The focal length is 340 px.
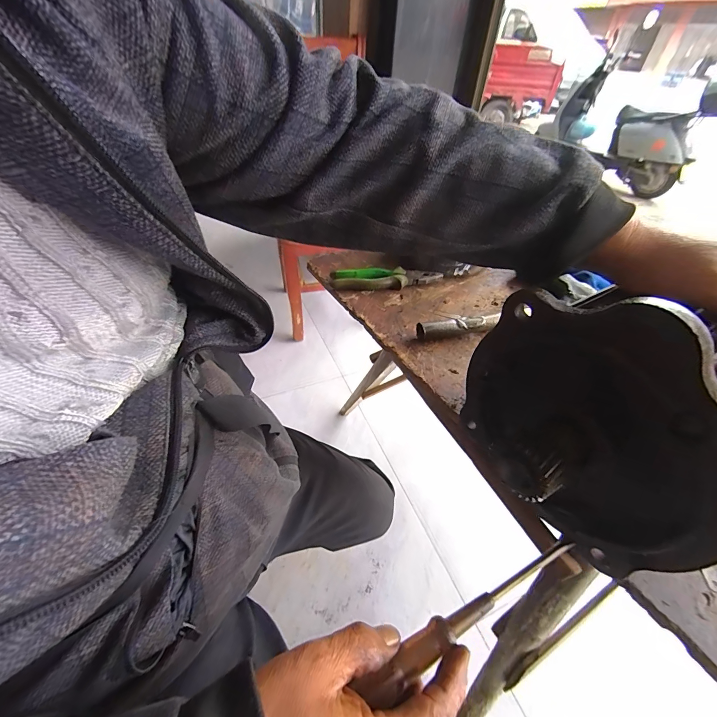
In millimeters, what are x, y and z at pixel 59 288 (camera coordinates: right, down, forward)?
(-141, -33, 161)

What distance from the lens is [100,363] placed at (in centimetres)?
19.1

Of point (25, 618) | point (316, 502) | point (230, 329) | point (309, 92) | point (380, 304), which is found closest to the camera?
point (25, 618)

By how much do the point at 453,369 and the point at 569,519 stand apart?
0.218 meters

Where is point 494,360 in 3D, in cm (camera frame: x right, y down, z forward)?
(12.3, 0.2, 31.0)

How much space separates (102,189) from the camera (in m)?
0.138

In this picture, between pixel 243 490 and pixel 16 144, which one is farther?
pixel 243 490

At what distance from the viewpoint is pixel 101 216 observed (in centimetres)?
15.0

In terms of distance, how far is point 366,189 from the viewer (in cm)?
27.3

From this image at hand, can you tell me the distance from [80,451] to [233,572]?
204 millimetres

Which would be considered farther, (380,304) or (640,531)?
(380,304)

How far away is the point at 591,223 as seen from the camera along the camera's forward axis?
0.252m

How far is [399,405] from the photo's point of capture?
3.620 ft

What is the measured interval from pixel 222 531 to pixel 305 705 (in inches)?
5.05

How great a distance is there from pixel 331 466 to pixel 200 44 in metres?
0.508

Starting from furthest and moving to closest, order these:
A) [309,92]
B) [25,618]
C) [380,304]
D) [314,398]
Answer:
1. [314,398]
2. [380,304]
3. [309,92]
4. [25,618]

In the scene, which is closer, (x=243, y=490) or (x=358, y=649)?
(x=358, y=649)

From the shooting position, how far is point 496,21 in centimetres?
140.4

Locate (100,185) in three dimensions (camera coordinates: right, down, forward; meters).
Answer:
(-0.103, -0.069, 0.137)

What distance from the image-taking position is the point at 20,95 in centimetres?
11.0

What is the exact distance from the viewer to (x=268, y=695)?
7.13 inches

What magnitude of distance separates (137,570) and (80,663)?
0.056 metres

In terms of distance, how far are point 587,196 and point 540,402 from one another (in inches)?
6.29
